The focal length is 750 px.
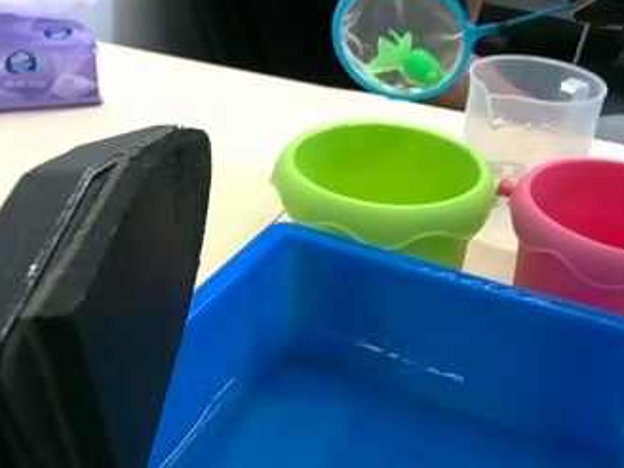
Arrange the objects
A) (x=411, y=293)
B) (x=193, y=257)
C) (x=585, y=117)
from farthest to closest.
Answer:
(x=585, y=117) → (x=411, y=293) → (x=193, y=257)

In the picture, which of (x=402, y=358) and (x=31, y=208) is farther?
(x=402, y=358)

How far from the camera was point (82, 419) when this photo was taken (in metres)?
0.07

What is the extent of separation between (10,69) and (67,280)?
2.143 feet

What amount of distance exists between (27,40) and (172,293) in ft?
2.11

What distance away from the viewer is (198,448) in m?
0.32

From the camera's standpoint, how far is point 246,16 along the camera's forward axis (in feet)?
3.31

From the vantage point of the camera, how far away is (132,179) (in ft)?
0.25

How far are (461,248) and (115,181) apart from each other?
32.2 cm

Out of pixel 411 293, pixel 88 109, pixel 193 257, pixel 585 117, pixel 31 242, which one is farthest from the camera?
pixel 88 109

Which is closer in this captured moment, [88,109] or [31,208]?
[31,208]

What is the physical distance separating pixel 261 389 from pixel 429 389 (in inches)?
3.04

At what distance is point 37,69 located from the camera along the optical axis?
0.66m

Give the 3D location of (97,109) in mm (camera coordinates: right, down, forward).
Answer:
(-193, -114, 697)

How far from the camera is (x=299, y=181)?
373 millimetres

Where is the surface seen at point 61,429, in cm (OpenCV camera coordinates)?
(-2.1, 1.6, 6.7)

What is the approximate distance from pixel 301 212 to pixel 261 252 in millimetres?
36

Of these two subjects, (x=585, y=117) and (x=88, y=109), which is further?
(x=88, y=109)

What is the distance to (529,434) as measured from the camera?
32.7 centimetres

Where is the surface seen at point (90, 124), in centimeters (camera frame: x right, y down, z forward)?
(-19.1, -9.6, 66.6)

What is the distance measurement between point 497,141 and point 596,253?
0.18 m

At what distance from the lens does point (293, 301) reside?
0.36 metres

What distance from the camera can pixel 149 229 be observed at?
0.08m
